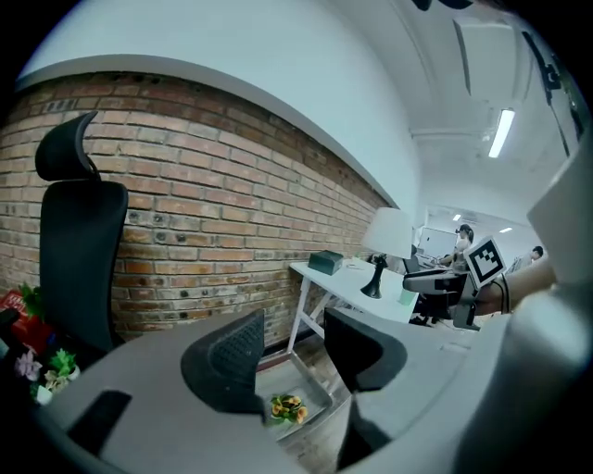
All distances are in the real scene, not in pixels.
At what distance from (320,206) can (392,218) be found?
17.87 inches

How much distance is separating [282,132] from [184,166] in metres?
0.457

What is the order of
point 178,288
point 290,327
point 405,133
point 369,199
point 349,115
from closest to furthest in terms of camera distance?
point 178,288 < point 349,115 < point 290,327 < point 369,199 < point 405,133

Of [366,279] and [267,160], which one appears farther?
[366,279]

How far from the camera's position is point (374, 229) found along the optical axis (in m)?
0.506

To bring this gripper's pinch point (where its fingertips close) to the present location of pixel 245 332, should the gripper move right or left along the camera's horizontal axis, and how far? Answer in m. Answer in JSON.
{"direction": "left", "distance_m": 0.042}

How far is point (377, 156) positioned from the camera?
36.51 inches

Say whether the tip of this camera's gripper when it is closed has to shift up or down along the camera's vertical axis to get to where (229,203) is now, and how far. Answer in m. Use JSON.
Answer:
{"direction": "up", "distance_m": 0.198}

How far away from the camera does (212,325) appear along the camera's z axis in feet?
0.234

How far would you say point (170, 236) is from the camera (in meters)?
0.413

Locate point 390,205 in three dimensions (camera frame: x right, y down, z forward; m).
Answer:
(1.184, -0.428, 1.560)

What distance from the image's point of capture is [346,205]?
1026mm

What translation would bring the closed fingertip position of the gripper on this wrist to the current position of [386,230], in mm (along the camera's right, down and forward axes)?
(326, -86, 359)

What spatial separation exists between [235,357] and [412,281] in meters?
0.292

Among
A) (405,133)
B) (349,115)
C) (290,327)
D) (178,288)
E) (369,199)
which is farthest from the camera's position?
(405,133)

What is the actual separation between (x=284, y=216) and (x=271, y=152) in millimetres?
315

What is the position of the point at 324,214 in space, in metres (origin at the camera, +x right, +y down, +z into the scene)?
(0.181, -0.159, 0.890)

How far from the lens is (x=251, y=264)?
0.649m

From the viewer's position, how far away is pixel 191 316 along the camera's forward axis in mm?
505

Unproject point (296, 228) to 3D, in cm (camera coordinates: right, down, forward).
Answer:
(-0.4, -5.9, 76.9)

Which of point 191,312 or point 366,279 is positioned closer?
point 191,312

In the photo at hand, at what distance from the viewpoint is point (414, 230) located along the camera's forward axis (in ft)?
9.603

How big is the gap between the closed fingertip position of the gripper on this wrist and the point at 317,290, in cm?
99.9

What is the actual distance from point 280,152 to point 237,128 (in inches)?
8.69

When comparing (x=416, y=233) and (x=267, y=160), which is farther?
(x=416, y=233)

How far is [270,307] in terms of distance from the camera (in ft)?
2.569

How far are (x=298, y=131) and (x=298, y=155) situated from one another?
0.130 meters
